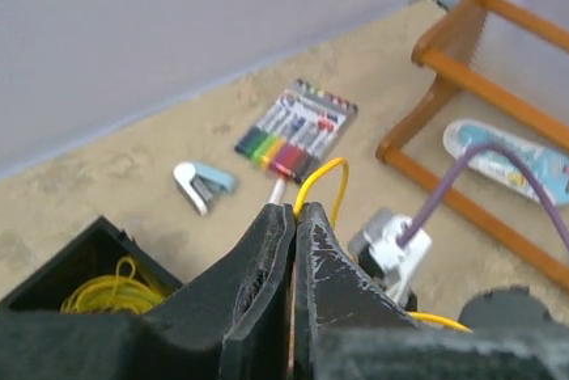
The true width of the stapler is five centimetres.
